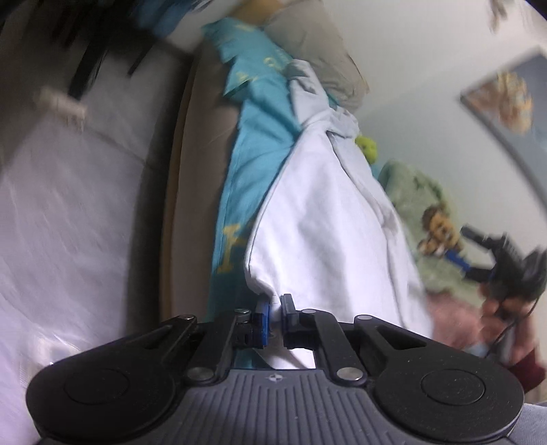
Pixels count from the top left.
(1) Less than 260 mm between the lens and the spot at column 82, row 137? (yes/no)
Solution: no
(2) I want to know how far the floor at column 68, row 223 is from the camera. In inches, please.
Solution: It's roughly 15.4 in from the lens.
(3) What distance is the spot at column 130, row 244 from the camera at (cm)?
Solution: About 49.5 cm from the camera.
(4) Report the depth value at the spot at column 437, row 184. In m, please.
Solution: Its depth is about 0.771 m.
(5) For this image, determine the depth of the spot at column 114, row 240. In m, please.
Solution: Looks like 0.467 m.
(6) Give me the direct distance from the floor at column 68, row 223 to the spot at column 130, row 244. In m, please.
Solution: About 0.153 m, straight-line.
